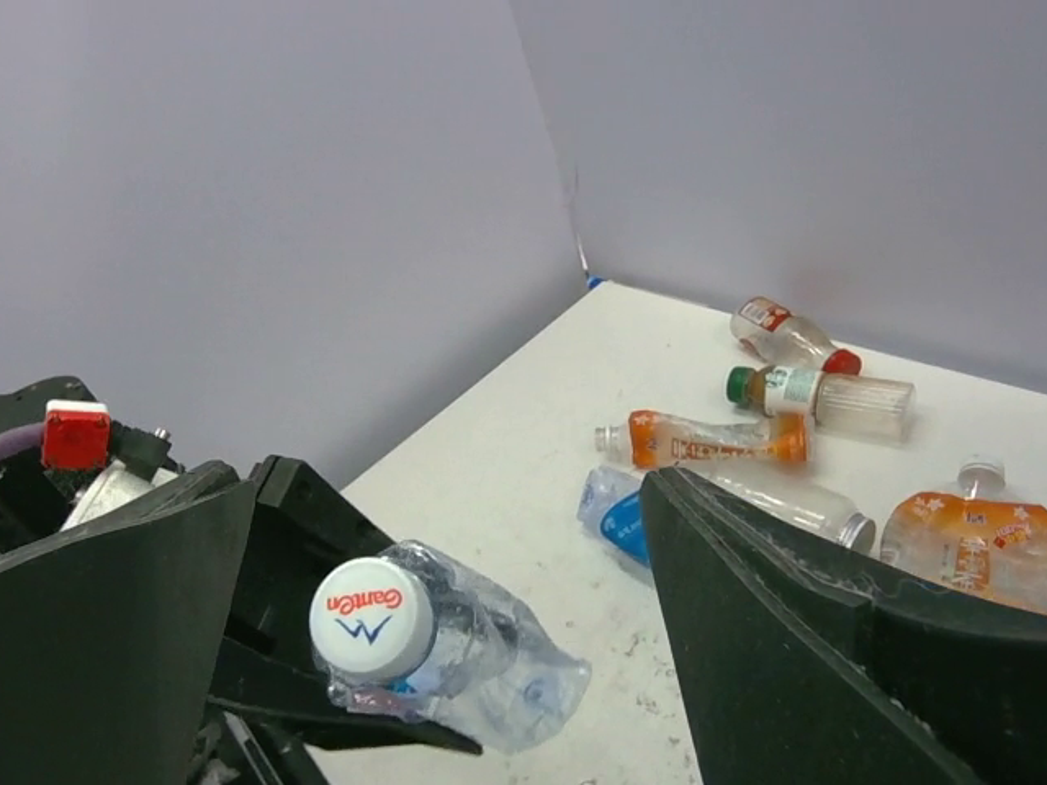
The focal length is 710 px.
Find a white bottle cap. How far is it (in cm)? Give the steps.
Position in the image: (368, 612)
Edges: (372, 558), (372, 681)
Apparent span = 681 - 558 = 123 px
Physical span ≈ 3.2 cm
Distance = focal length · physical span / apparent span = 710 · 3.2 / 123 = 18.5 cm
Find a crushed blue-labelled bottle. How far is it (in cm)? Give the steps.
Position in the image: (435, 650)
Edges: (412, 720), (483, 576)
Apparent span = √((483 - 412)² + (720 - 576)²) = 161 px
Physical span ≈ 5.1 cm
Distance = focal length · physical span / apparent span = 710 · 5.1 / 161 = 22.5 cm
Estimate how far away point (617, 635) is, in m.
0.615
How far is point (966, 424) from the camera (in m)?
0.659
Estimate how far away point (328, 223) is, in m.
0.820
